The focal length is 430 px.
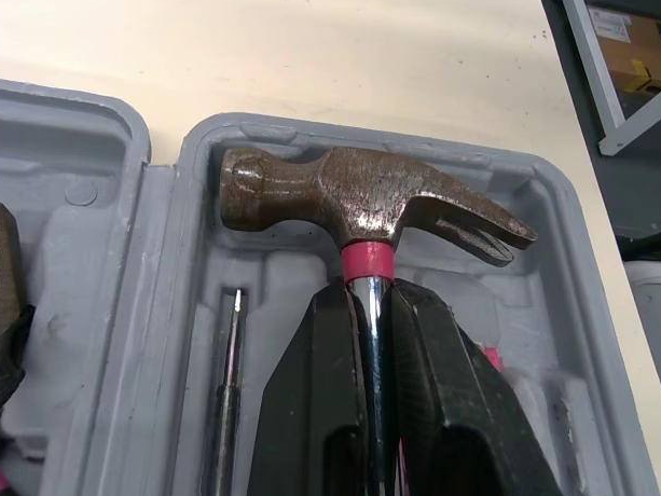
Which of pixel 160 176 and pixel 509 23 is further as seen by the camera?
pixel 509 23

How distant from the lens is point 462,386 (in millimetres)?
63

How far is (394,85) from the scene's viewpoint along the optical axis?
0.162 meters

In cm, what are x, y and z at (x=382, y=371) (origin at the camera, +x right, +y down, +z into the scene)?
(1.0, 2.5, 8.4)

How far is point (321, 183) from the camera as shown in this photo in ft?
0.337

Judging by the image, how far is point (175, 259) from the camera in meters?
0.100

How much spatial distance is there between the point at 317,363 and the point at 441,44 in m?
0.159

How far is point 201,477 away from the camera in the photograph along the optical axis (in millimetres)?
86

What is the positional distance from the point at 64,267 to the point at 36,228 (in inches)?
0.72

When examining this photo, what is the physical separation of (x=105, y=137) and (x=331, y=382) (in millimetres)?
92

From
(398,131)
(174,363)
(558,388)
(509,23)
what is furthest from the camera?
(509,23)

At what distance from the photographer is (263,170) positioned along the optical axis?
10.2 centimetres

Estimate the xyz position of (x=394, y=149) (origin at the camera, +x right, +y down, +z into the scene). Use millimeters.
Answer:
(19, -29, 125)

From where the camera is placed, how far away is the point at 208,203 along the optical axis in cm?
11.2

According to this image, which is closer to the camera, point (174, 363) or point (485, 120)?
point (174, 363)

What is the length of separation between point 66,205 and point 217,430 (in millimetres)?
72

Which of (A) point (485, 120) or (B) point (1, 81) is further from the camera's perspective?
(A) point (485, 120)

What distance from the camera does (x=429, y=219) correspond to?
10.8 cm

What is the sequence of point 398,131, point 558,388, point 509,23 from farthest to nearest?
point 509,23 > point 398,131 > point 558,388

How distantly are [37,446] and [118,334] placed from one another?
2.6cm

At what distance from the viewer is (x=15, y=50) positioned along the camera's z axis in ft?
0.435

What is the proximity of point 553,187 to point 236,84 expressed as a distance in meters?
0.109

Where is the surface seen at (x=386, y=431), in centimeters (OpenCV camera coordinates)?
(1.1, 3.4, 7.9)
